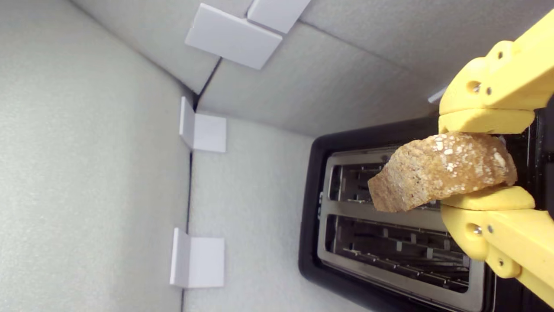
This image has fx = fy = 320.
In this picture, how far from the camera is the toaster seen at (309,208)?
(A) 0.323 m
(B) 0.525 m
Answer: B
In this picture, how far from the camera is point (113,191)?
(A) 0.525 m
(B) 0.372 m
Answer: B
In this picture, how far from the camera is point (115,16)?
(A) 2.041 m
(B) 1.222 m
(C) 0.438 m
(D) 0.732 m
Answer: C
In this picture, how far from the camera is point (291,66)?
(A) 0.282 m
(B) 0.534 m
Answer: B
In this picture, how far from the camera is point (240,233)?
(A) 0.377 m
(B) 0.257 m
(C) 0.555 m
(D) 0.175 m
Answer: C
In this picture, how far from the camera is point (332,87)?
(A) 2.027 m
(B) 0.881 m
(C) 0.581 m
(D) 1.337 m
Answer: C
